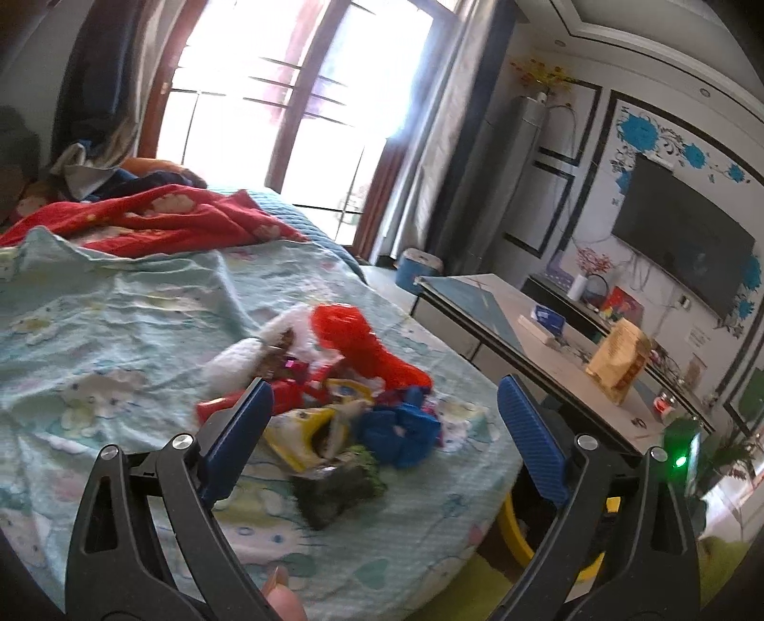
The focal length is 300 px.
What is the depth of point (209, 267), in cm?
38.5
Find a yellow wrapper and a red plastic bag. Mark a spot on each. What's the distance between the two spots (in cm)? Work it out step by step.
Yellow wrapper: at (299, 437), depth ≈ 20.9 cm
Red plastic bag: at (356, 342), depth ≈ 28.2 cm
Difference in the image plane ≈ 8.0 cm
Depth difference = 28.2 - 20.9 = 7.3 cm
Distance = √(difference in the image plane² + depth difference²) = √(8.0² + 7.3²) = 10.8 cm
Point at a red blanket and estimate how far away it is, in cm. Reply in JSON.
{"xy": [158, 218], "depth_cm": 40.9}
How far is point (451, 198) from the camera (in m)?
2.19
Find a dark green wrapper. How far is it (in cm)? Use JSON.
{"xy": [337, 485], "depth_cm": 17.9}
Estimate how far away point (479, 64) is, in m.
1.48
